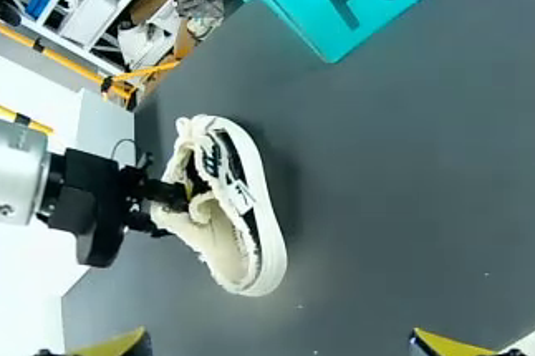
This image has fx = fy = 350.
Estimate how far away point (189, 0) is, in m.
1.592
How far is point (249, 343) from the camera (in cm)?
37.4
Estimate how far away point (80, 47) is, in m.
1.946
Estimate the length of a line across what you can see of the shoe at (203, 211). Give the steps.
Actual size ~ 13.4 cm
Opposite edges: (156, 225), (269, 193)
Size in the image = sqrt((269 - 156)**2 + (225 - 193)**2) = 117 px
